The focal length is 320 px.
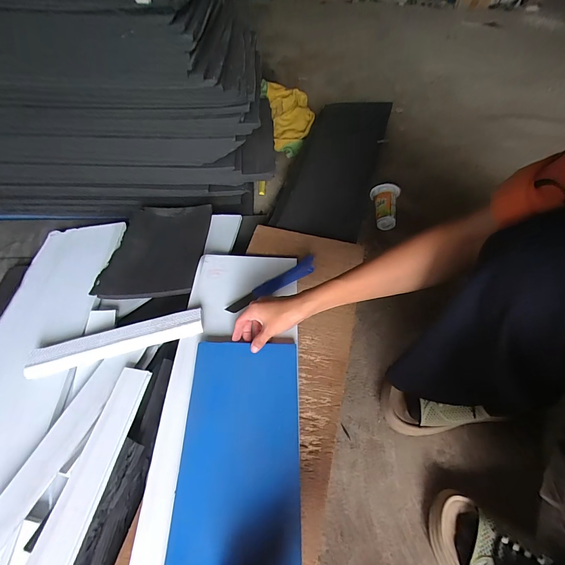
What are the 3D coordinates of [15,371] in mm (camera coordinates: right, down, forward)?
(-438, 145, 524)

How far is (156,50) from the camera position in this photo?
1.577 feet

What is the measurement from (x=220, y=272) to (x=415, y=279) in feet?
1.096

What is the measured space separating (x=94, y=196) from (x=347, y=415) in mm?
717

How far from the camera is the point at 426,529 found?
0.451 m

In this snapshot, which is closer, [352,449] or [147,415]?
[147,415]

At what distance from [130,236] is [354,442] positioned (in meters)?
0.573

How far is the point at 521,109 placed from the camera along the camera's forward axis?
4.791 feet

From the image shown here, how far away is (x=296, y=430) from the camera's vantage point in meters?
0.456

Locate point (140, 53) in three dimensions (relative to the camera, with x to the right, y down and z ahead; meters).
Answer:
(-0.217, -0.350, 0.490)

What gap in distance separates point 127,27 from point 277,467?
25.64 inches

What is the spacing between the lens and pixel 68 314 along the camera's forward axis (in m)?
0.572

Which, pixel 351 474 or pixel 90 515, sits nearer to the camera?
pixel 90 515

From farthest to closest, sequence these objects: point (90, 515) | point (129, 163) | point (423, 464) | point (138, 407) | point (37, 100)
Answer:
point (129, 163) → point (37, 100) → point (423, 464) → point (138, 407) → point (90, 515)

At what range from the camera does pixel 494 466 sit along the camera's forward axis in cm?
49.6

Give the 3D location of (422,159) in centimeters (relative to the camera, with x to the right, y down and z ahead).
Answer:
(40.2, -35.3, 92.3)

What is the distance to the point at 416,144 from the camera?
931 mm

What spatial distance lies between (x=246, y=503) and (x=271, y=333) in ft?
0.699

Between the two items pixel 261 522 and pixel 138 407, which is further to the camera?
pixel 138 407

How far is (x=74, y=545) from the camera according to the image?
364 mm

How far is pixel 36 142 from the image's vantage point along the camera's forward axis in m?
0.618

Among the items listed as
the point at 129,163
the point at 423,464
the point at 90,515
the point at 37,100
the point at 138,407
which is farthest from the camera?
the point at 129,163

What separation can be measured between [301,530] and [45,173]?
81.1 cm
